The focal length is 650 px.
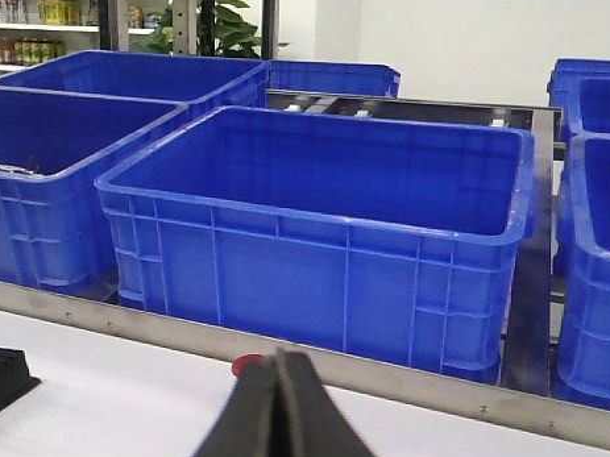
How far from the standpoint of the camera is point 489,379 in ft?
2.02

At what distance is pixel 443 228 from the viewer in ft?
2.90

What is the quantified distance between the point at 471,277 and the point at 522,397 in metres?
0.12

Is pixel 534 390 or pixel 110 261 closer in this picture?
pixel 534 390

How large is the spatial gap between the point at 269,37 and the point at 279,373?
2476mm

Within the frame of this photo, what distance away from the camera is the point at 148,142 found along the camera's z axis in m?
0.84

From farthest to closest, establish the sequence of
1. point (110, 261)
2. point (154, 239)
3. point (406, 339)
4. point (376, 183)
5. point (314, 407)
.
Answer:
point (376, 183), point (110, 261), point (154, 239), point (406, 339), point (314, 407)

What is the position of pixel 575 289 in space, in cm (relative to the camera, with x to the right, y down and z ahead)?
(23.1, 5.2, 57.6)

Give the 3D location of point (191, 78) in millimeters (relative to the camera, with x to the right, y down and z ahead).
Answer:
(-224, -297, 1272)

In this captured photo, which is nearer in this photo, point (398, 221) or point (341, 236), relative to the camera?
point (341, 236)

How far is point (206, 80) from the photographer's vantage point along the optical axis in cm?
126.2

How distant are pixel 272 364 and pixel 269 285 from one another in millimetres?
543

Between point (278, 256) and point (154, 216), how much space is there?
0.14 metres

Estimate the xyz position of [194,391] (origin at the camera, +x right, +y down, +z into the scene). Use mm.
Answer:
(-108, 160, 630)

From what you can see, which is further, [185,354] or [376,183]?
[376,183]

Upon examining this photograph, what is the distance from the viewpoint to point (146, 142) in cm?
83.7

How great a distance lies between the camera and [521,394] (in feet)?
1.96

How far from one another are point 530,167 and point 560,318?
162mm

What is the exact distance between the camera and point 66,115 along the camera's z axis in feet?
3.34

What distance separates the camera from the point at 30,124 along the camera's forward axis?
1.05 meters

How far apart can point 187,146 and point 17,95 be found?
15.17 inches

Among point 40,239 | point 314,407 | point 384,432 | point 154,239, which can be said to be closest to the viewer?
point 314,407

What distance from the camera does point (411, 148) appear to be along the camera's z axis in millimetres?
860
